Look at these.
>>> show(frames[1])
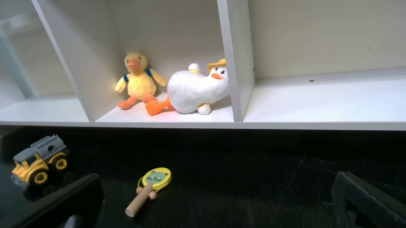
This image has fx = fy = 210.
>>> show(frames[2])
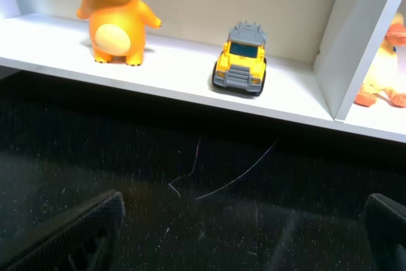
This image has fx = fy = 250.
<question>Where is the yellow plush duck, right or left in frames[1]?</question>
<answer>left</answer>
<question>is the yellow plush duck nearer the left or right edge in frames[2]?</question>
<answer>right</answer>
